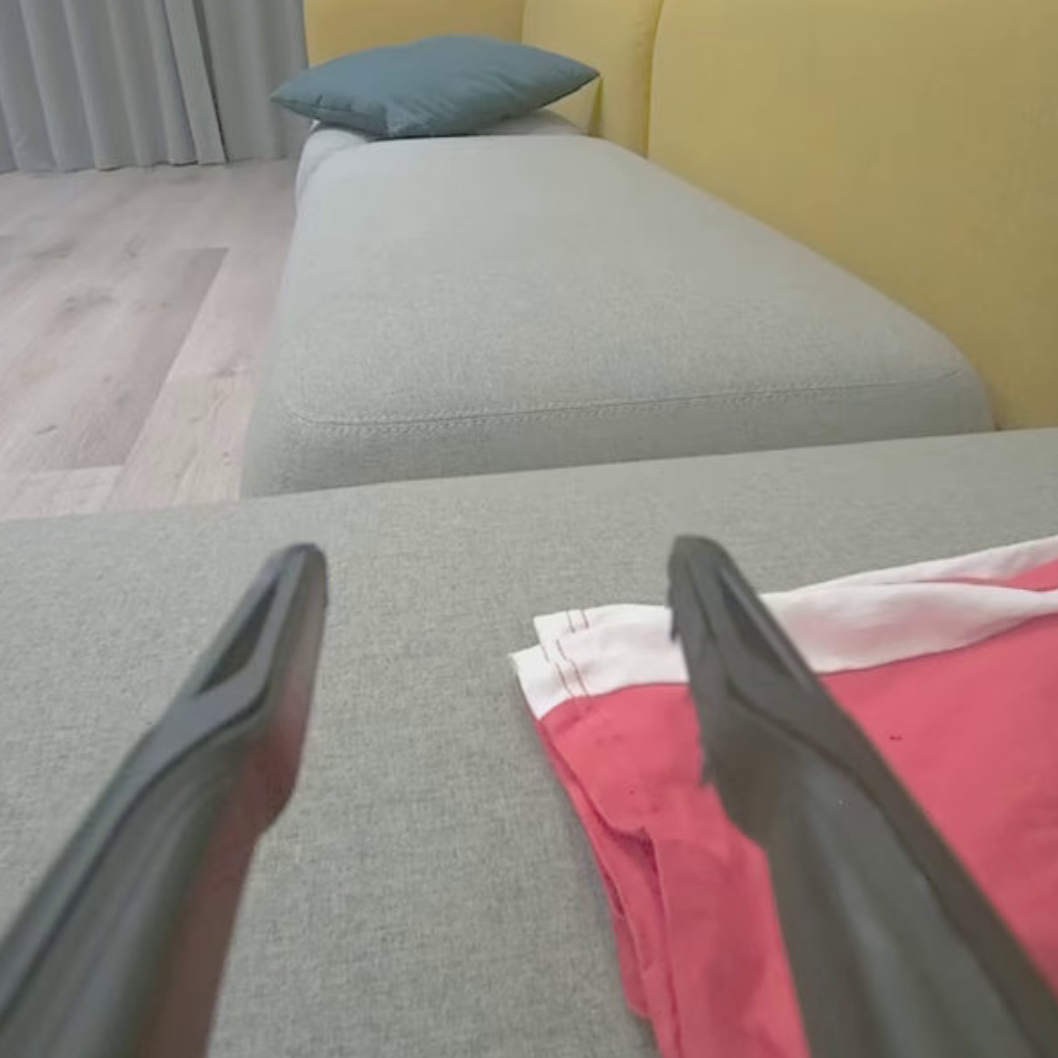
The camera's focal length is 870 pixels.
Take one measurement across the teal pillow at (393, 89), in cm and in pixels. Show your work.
Actual size ≈ 65.2 cm
Edges: (273, 99), (598, 74)
Size in the image = √((598 − 273)² + (99 − 74)²) = 326 px
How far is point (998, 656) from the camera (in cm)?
25.7
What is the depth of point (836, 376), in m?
0.62
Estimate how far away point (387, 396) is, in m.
0.60
